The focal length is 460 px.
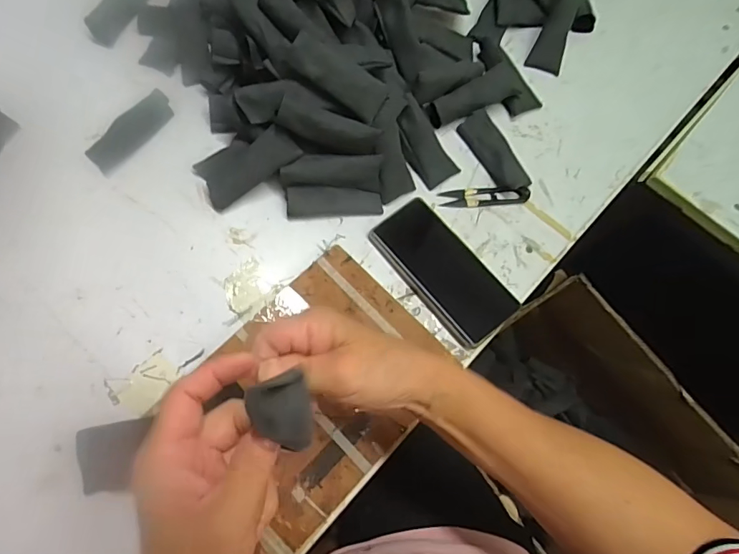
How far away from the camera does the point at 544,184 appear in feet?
1.773

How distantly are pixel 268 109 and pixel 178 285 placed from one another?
7.87 inches

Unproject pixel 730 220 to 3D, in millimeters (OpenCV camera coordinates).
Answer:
(392, -62, 543)

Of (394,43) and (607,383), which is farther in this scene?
(607,383)

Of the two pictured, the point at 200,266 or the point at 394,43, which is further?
the point at 394,43

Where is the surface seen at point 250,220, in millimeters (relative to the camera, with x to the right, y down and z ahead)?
(-130, -62, 485)

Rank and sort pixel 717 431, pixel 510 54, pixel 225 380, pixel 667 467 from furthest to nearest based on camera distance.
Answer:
pixel 667 467, pixel 717 431, pixel 510 54, pixel 225 380

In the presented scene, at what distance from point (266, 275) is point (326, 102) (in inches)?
7.16

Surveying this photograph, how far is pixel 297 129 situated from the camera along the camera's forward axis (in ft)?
1.457

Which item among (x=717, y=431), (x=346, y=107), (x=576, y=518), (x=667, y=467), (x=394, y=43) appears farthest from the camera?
(x=667, y=467)

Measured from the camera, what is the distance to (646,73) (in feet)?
2.054

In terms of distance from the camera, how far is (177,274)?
0.453 meters

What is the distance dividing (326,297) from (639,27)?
0.566 meters

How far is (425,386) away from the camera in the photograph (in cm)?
27.8

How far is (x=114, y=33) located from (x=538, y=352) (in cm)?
93.9

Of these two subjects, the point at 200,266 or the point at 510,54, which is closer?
the point at 200,266

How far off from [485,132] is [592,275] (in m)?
0.376

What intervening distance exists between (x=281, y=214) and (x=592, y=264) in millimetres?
544

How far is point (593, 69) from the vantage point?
616mm

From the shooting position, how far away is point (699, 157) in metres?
0.581

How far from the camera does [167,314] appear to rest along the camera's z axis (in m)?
0.440

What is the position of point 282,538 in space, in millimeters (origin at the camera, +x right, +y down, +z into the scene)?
(-75, 222, 382)

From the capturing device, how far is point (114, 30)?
53.2cm
